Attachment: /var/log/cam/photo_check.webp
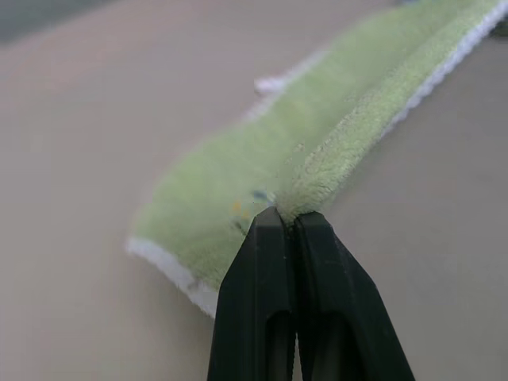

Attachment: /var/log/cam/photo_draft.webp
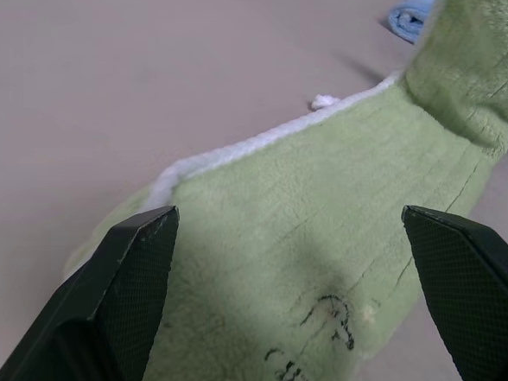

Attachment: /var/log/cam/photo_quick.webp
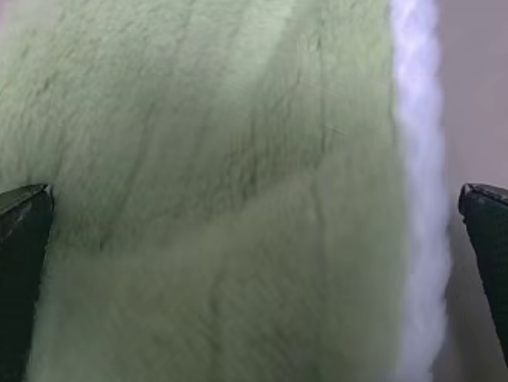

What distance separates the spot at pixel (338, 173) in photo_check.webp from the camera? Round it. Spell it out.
Nine centimetres.
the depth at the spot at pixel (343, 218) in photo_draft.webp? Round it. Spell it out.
Sixteen centimetres.
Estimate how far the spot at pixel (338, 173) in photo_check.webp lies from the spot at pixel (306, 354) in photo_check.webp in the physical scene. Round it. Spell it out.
Five centimetres.
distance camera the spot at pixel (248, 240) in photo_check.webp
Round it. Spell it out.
Seven centimetres.
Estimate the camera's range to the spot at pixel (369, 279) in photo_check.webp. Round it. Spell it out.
Seven centimetres.
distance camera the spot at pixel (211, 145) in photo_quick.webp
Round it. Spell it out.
Ten centimetres.
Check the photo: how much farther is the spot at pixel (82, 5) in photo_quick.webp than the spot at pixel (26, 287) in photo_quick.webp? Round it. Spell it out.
Four centimetres.
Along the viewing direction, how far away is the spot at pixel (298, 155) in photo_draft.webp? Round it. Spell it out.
Eighteen centimetres.
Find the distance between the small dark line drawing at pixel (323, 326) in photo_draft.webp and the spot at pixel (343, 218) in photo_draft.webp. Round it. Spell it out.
Five centimetres.
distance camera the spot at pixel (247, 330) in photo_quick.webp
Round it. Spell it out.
Eight centimetres.
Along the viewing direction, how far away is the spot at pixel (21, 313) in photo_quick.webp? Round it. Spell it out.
Eight centimetres.
